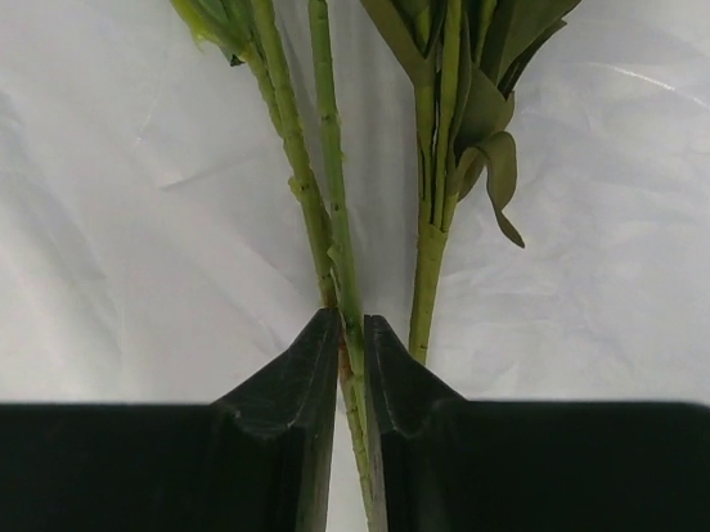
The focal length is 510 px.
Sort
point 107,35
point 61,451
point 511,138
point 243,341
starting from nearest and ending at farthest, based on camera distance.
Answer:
point 61,451
point 511,138
point 107,35
point 243,341

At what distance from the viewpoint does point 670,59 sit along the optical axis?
0.395 ft

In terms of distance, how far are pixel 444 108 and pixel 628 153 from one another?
0.174ft

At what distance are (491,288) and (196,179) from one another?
0.10 meters

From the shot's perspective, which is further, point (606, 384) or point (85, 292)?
point (85, 292)

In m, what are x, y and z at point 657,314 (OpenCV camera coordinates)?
(0.087, 0.014, 0.143)

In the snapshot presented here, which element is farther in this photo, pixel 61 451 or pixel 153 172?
pixel 153 172

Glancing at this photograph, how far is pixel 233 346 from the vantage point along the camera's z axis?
0.17m

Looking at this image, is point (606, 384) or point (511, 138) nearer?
point (511, 138)

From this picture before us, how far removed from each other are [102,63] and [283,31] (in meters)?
0.06

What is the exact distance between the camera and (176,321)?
17.5 centimetres

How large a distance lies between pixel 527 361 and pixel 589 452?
0.13 metres

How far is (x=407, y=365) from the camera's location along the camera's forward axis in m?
0.10

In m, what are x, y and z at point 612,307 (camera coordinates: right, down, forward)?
(0.075, 0.012, 0.145)

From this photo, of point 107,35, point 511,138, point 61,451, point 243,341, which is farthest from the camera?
point 243,341

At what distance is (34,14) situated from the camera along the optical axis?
5.59 inches

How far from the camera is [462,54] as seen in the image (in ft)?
0.36

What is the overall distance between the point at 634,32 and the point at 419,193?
0.06 metres

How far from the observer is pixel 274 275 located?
0.527 feet

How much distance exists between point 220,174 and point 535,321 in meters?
0.10

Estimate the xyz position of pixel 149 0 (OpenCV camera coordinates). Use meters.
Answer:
(-0.056, -0.073, 0.137)

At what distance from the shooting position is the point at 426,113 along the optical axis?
118 millimetres

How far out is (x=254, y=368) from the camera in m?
0.18
